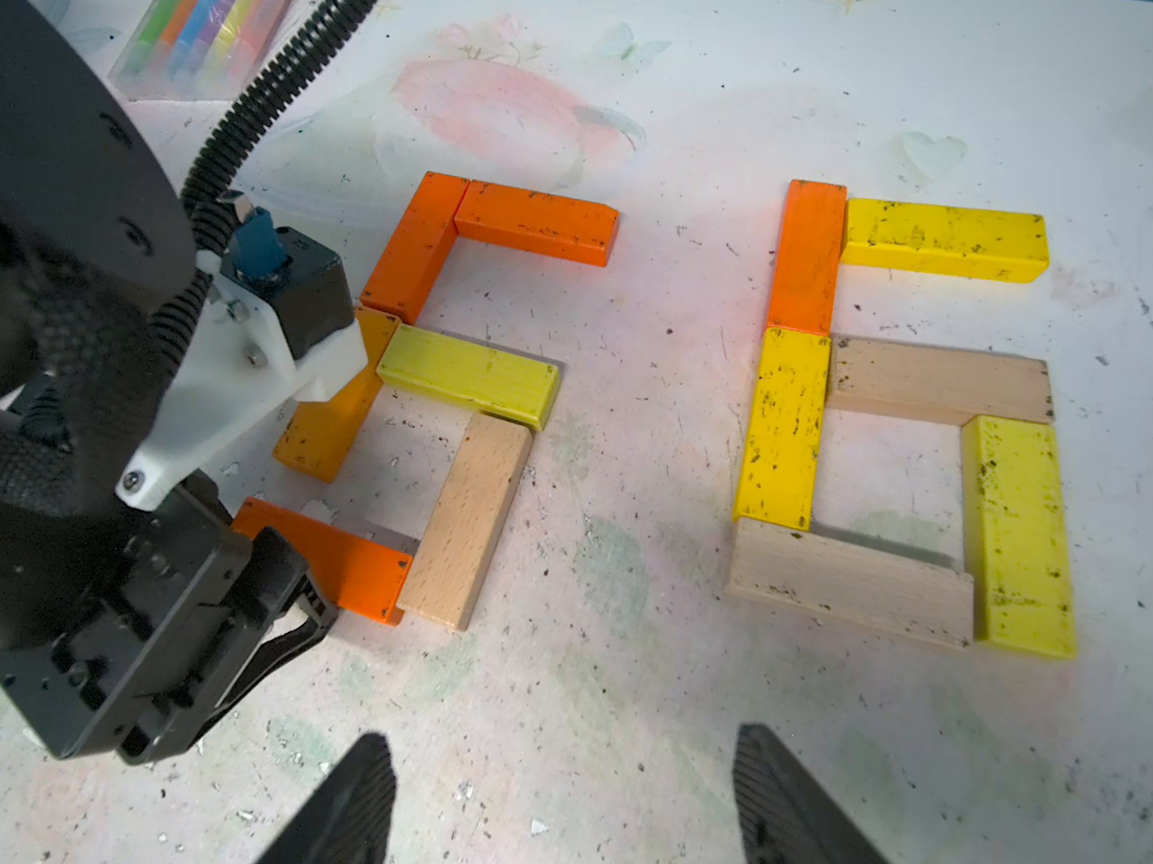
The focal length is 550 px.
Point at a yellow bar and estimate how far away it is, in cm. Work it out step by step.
Pixel: (776, 484)
Opposite edges: (770, 522), (798, 331)
Apparent span = √((798 - 770)² + (522 - 331)²) = 193 px
Physical span ≈ 8.9 cm
Depth = focal length · physical span / apparent span = 550 · 8.9 / 193 = 25.4 cm
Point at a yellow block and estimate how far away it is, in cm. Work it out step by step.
Pixel: (1013, 504)
Opposite edges: (1003, 419), (1027, 651)
Apparent span = √((1027 - 1003)² + (651 - 419)²) = 233 px
Physical span ≈ 8.9 cm
Depth = focal length · physical span / apparent span = 550 · 8.9 / 233 = 21.0 cm
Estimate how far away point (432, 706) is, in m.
0.231
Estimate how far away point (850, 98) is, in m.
0.331
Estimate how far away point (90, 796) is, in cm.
23.2
